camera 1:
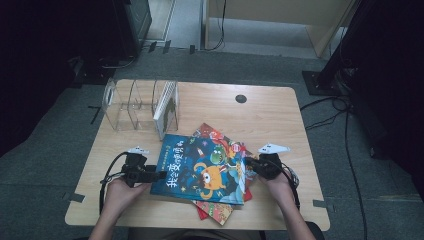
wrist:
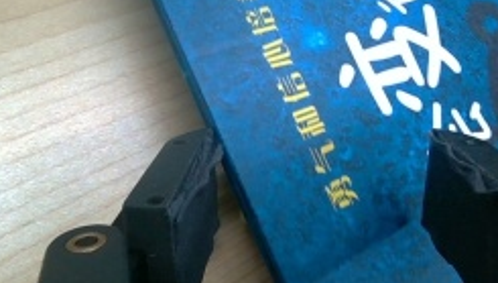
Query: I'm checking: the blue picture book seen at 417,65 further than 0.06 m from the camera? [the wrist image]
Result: Yes.
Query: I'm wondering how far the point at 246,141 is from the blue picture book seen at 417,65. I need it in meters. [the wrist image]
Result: Around 0.068 m.
